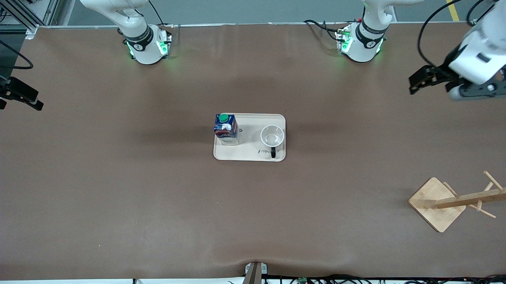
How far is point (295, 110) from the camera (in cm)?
118.0
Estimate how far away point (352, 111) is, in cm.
117.2
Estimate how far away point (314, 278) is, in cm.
94.4
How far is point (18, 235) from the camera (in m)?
1.010
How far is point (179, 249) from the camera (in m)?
0.985
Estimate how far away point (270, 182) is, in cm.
106.7
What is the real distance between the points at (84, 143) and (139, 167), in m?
0.282
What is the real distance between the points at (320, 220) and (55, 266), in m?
1.007
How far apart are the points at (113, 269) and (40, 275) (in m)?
0.267
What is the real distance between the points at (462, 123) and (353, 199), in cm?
61.5
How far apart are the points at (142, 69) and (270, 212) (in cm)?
91.9
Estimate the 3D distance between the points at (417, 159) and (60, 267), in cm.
146.5
